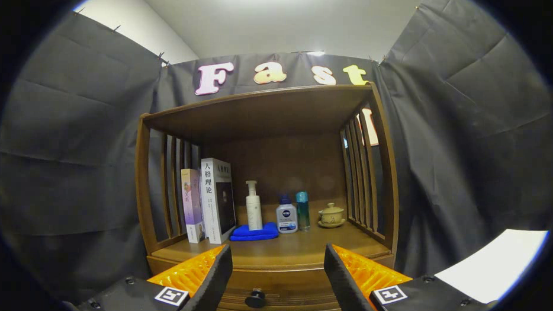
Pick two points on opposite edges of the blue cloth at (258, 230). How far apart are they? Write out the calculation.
Actual span ≈ 13.4 cm
Edges: (231, 234), (277, 229)
Apparent span = √((277 − 231)² + (234 − 229)²) = 46 px
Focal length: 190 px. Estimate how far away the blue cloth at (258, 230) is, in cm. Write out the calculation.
Depth = focal length × actual span / apparent span = 190 × 13.4 / 46 = 55.3 cm
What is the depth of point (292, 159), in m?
0.712
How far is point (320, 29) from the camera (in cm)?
192.1
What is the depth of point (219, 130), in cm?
57.3
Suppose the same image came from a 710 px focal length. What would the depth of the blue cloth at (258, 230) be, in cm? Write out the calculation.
Depth = focal length × actual span / apparent span = 710 × 13.4 / 46 = 206.8 cm
